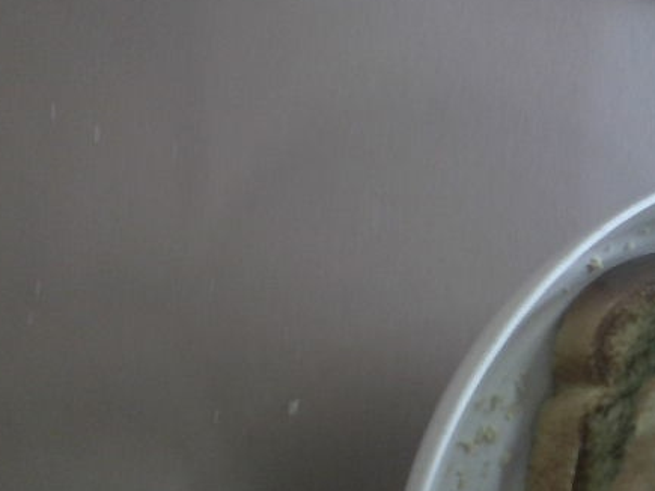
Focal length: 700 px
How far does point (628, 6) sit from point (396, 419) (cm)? 17
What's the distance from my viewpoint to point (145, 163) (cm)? 21
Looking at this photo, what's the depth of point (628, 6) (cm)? 26
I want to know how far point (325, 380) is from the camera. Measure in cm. 22
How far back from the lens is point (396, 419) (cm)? 22
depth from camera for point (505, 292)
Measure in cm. 24
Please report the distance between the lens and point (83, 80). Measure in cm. 20
